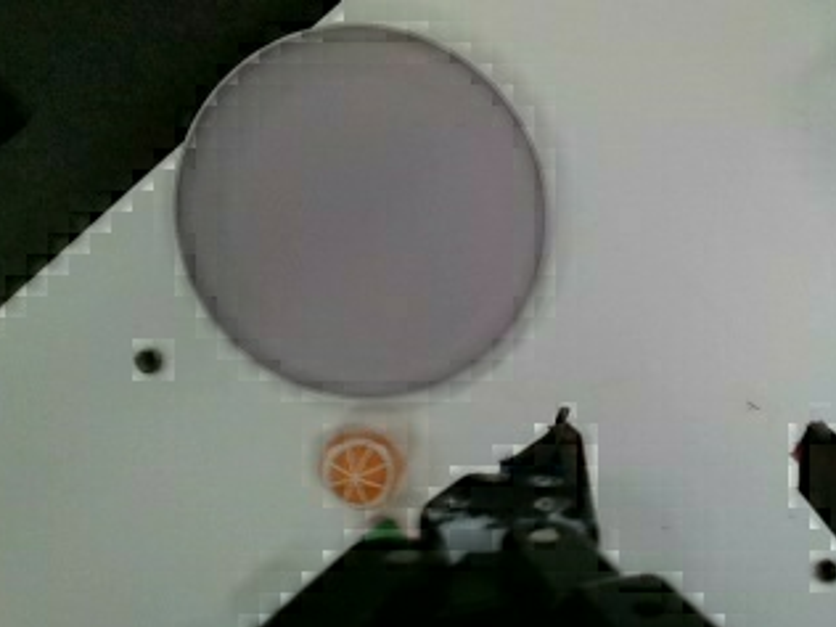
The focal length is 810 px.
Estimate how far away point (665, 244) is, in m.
0.559
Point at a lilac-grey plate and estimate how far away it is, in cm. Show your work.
Pixel: (361, 210)
Edge pixels: (175, 210), (546, 210)
Span in the image = 546 - 175 = 371 px
True span ~ 24.3 cm
Depth = focal length * true span / span in the image = 810 * 24.3 / 371 = 53.1 cm
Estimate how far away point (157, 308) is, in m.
0.540
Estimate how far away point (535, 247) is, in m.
0.549
